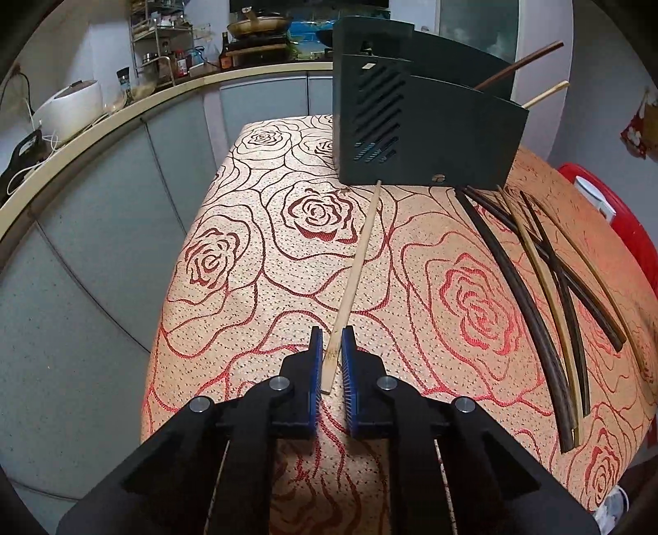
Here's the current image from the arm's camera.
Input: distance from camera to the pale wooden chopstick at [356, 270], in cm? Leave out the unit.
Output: 16.3
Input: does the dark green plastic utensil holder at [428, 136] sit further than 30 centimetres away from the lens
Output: nope
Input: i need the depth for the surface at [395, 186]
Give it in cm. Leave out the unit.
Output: 23.6
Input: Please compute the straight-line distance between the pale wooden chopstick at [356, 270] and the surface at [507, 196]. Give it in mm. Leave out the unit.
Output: 230
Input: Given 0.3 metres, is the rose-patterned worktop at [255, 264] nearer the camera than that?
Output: yep
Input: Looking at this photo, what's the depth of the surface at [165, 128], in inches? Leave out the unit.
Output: 22.5
